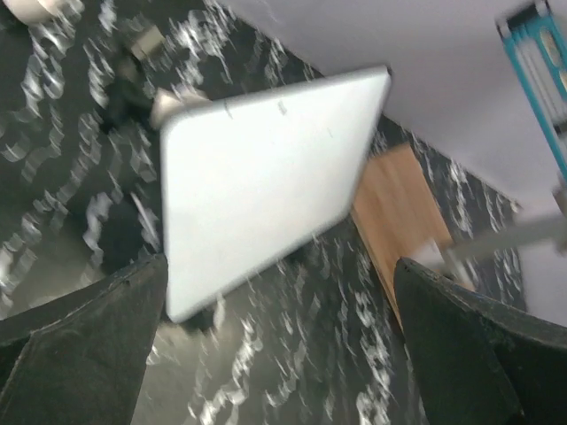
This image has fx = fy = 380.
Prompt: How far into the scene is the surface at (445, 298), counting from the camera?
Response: It's 10.1cm away.

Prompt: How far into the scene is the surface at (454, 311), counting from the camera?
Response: It's 9.5cm away.

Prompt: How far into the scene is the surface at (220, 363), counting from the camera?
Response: It's 39.0cm away.

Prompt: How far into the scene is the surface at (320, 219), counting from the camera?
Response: It's 49.8cm away.

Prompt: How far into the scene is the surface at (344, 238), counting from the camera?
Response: It's 55.3cm away.

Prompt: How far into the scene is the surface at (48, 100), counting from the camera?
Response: It's 36.4cm away.

